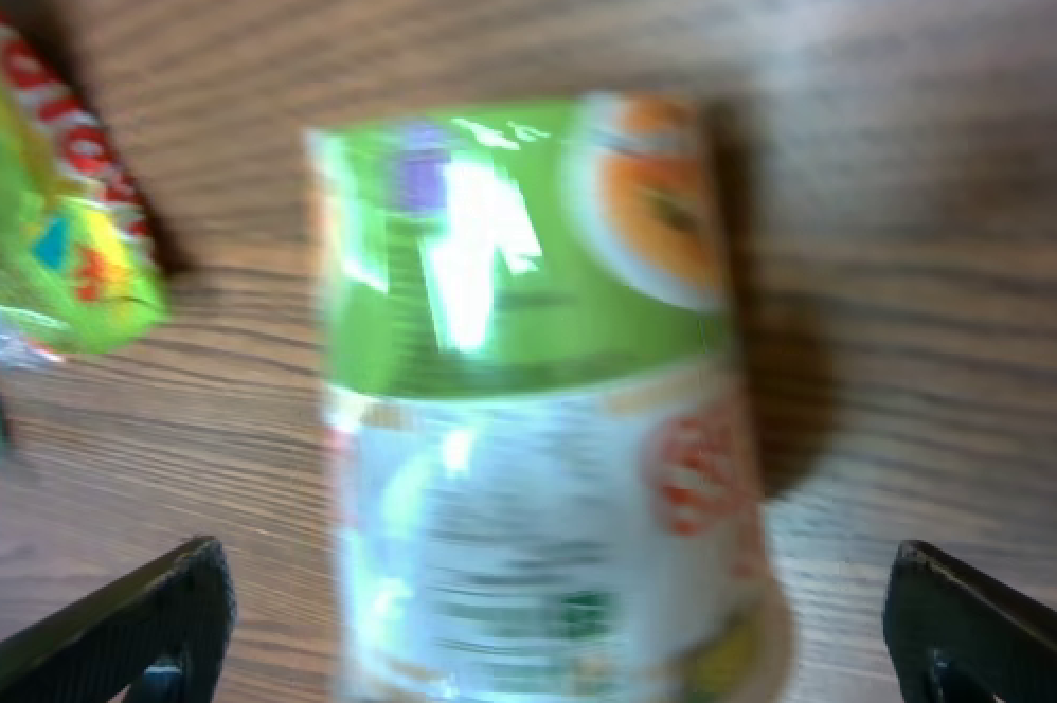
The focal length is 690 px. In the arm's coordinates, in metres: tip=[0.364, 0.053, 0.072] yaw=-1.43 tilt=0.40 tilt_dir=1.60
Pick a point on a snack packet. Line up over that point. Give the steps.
Snack packet: at (558, 581)
Spot straight below the gripper: (584, 525)
Error right in the image ≈ -0.002 m
Error up in the image ≈ -0.008 m
Image right, in the arm's axes = (cos(yaw), sin(yaw)) = (cos(-1.43), sin(-1.43)) = (0.140, -0.990)
Image up, in the arm's axes = (-sin(yaw), cos(yaw)) = (0.990, 0.140)
Move = error right × image right + error up × image up = -0.002 × (0.140, -0.990) + (-0.008) × (0.990, 0.140) = (-0.008, 0.001) m
Target = tip + move = (0.364, 0.053) + (-0.008, 0.001) = (0.356, 0.054) m
Length of the move = √((-0.008)² + 0.001²) = 0.008 m
Lined up before the move (within 0.02 m)? 0.008 < 0.02, so yes
